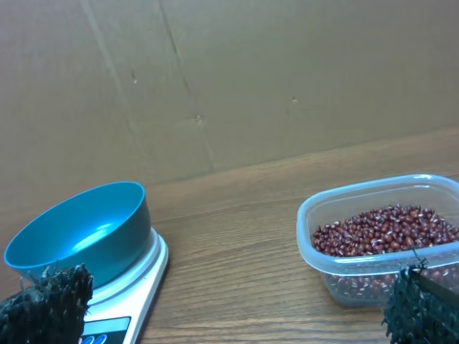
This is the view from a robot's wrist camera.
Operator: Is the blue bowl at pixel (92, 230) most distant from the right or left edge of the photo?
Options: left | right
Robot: right
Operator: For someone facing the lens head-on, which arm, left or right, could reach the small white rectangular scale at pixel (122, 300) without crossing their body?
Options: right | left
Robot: right
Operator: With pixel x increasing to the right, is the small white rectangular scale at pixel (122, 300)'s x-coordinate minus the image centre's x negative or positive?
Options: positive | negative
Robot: negative
